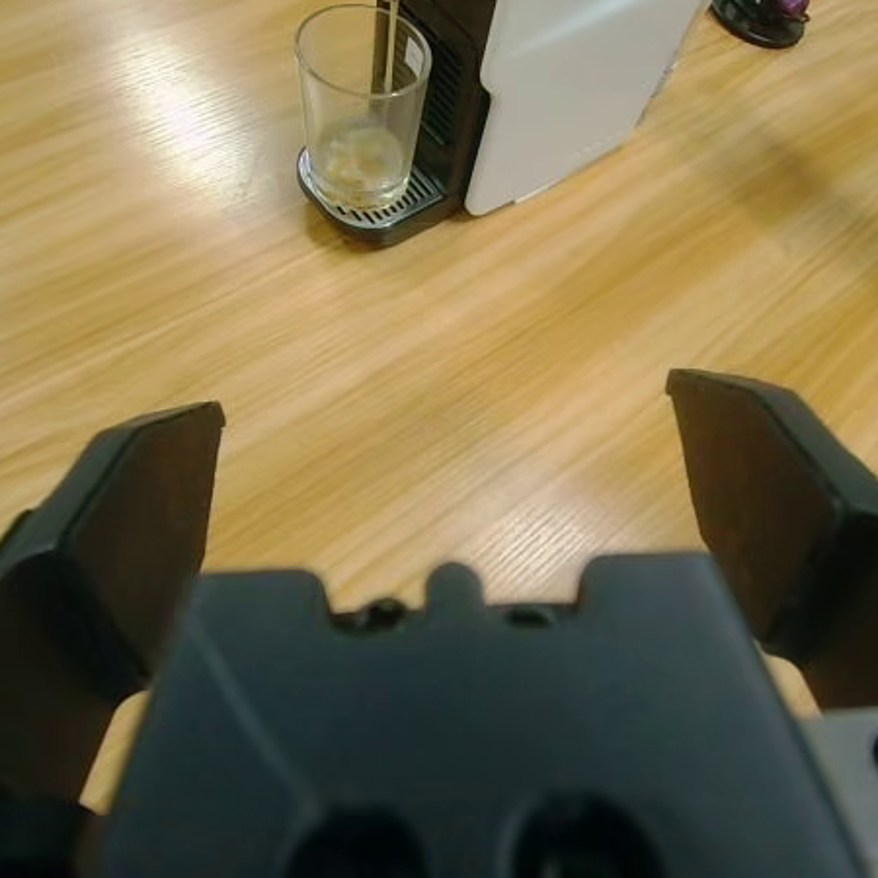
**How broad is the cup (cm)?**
6.4

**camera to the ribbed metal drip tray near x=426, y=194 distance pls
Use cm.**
38.5

